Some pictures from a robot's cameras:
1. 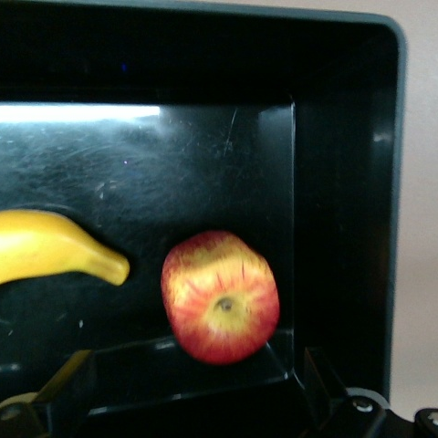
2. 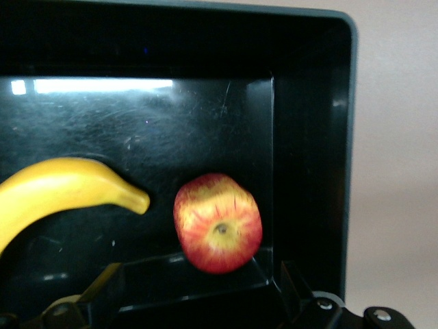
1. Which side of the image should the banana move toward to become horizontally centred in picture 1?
Right.
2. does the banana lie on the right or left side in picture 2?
Left.
